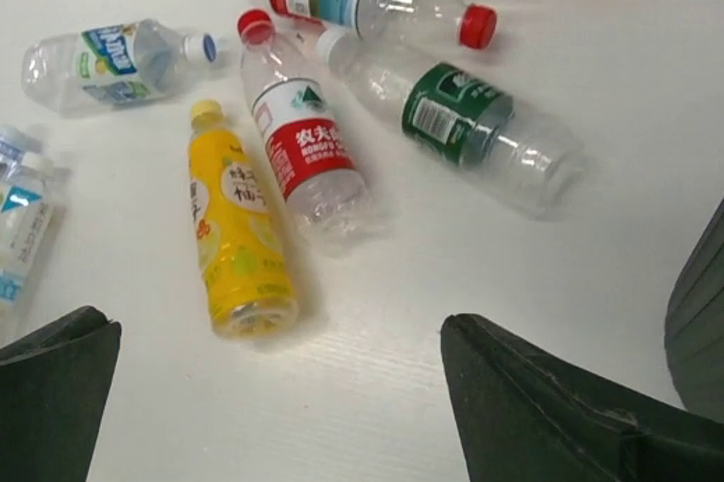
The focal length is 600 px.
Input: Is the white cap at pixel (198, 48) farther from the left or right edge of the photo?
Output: Right.
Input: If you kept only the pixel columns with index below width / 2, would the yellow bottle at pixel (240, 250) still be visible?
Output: Yes.
